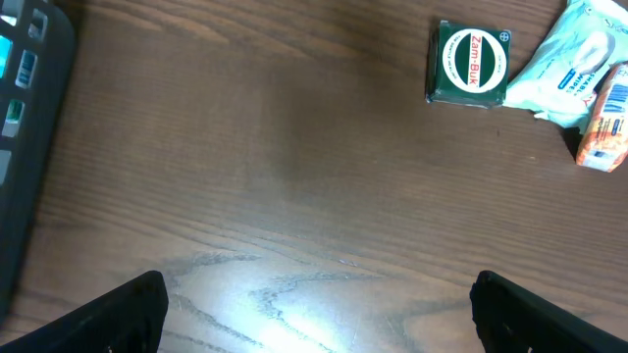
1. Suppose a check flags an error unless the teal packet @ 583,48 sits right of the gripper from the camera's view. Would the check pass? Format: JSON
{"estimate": "yes"}
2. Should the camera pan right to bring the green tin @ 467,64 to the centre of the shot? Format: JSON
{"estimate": "yes"}
